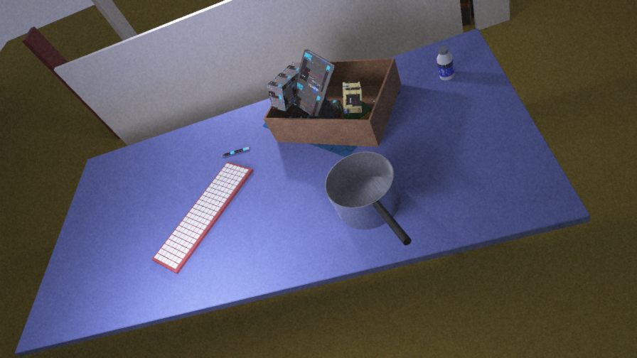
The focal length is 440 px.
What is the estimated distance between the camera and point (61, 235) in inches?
67.69

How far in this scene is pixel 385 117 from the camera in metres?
1.478

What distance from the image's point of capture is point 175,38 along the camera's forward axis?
6.220 feet

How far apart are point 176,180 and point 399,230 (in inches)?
38.54

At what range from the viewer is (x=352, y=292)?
2020 mm

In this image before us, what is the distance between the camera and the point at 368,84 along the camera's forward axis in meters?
1.641

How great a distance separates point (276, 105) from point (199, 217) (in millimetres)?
468

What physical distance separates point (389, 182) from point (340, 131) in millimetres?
251

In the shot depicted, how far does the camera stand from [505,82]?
1.433 meters

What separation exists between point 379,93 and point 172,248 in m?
0.849

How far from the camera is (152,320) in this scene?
4.331 ft

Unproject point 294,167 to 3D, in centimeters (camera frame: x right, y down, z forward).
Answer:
(-8.2, -3.8, 151.5)

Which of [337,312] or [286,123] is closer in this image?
[286,123]

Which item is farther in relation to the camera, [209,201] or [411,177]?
[209,201]

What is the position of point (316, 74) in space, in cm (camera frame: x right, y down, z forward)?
(-0.6, -35.2, 147.8)

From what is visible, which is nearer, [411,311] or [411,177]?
[411,177]

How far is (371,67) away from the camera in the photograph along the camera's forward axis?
157.1 centimetres
